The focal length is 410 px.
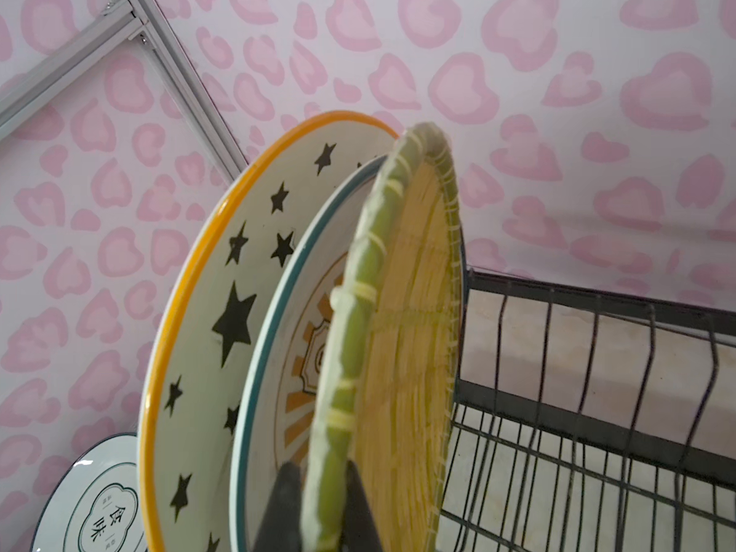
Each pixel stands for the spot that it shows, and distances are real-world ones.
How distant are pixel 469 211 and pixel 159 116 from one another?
1.516 feet

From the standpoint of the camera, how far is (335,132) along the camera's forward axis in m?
0.16

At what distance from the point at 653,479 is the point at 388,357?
0.39 metres

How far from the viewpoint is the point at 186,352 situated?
11.5 cm

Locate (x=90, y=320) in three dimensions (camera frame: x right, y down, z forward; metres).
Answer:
(-0.402, 0.061, 0.554)

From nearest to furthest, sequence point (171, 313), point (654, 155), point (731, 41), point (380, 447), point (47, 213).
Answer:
point (171, 313)
point (380, 447)
point (731, 41)
point (654, 155)
point (47, 213)

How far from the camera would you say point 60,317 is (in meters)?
0.52

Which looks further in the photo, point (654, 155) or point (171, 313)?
point (654, 155)

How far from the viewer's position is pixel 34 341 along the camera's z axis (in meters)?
0.50

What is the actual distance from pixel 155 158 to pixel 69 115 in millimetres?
128

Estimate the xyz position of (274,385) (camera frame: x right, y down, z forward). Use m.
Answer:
(-0.031, 0.033, 0.133)

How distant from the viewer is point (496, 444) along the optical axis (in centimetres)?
44.5

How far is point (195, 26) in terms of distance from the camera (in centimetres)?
50.6

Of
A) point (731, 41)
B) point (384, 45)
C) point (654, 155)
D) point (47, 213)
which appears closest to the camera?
point (731, 41)

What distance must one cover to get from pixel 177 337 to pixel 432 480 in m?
0.14

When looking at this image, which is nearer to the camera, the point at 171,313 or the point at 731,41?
the point at 171,313

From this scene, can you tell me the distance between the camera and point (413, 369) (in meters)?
0.17

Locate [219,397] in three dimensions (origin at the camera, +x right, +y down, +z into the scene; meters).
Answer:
(-0.050, 0.038, 0.135)

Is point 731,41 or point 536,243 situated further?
point 536,243

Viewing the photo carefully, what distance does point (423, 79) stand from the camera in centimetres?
42.9

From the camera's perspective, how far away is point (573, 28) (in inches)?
13.46

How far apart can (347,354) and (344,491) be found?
0.068 feet

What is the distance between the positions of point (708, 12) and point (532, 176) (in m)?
0.18
